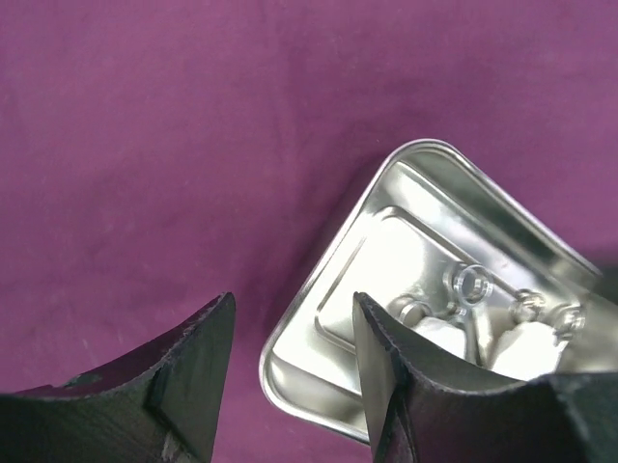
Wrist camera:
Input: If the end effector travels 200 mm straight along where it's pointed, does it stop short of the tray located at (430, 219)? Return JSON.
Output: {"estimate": false}
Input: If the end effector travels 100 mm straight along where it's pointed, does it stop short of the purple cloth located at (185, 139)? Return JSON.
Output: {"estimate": false}
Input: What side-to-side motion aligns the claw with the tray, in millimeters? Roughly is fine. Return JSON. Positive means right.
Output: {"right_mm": 82}
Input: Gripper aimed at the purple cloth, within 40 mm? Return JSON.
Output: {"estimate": false}
